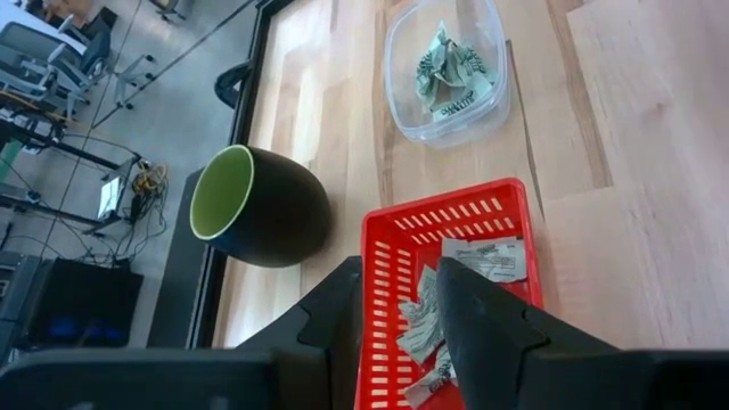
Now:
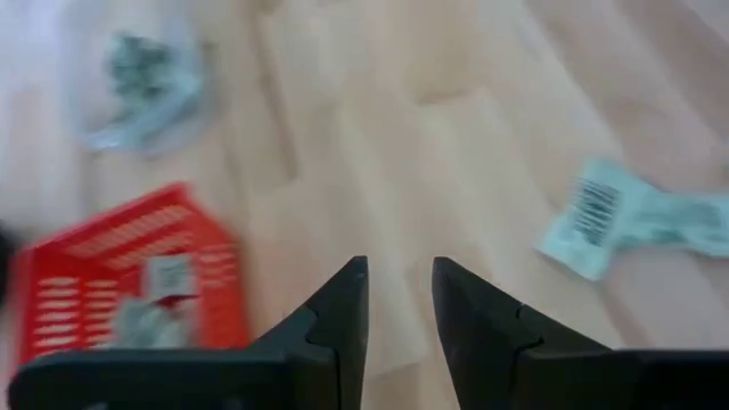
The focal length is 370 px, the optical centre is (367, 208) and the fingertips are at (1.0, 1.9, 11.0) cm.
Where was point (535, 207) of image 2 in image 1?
out of view
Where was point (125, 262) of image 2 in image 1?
[429, 238]
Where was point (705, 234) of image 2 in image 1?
out of view
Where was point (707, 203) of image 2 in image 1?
out of view
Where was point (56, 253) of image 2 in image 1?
[385, 222]
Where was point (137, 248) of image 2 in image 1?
[445, 229]
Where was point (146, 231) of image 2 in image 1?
[463, 216]
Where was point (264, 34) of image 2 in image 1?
[566, 30]
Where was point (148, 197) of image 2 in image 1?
[483, 187]
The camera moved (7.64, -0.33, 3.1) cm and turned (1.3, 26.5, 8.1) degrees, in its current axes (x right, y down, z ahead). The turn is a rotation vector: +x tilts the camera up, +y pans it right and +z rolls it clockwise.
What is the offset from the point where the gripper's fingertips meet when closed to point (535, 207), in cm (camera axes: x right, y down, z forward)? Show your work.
Match in image 1: out of view, so can't triangulate
Depth: about 20.1 cm
Right of the camera = (x - centre x) * depth / focal length = (535 - 367) * 20.1 / 370 = 9.1 cm
Down from the camera = (y - centre y) * depth / focal length = (207 - 208) * 20.1 / 370 = -0.1 cm
From the fingertips = (right, down, depth) - fingertips = (9.1, -0.1, 20.1) - (1.0, 1.9, 11.0) = (8.1, -2.0, 9.1) cm
Between the fingers? no
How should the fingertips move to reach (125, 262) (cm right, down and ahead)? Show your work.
Match in image 1: (429, 238)
Lens distortion: small
Corrected for the turn = (429, 238) rotated by (-1.3, -26.5, -8.1) degrees = (259, 251)
Disparity in x = 259 - 125 = 134 px
Pixels from centre = 259 - 367 = -108 px
Depth = (focal length * move right - pixels from centre * move ahead) / disparity = (370 * 7.64 - (-108) * 3.1) / 134 = (2826.8 - (-334.8)) / 134 = 3161.6 / 134 = 23.6 cm
Right of the camera: about -15.6 cm
Down from the camera: about 3.5 cm
From the fingertips = (right, down, depth) - fingertips = (-15.6, 3.5, 23.6) - (1.0, 1.9, 11.0) = (-16.6, 1.6, 12.6) cm
Between the fingers? no
